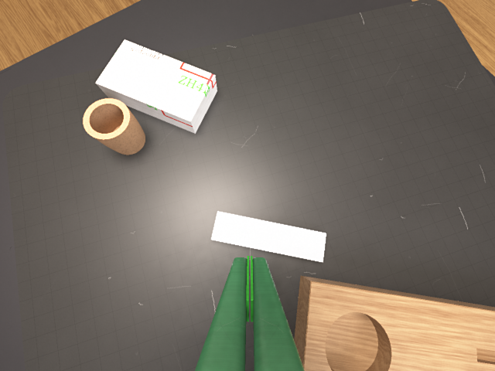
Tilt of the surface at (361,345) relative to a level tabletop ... 0°
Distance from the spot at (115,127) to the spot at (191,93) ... 0.066m
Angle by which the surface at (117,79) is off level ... 0°
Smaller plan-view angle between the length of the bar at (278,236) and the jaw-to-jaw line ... 11°
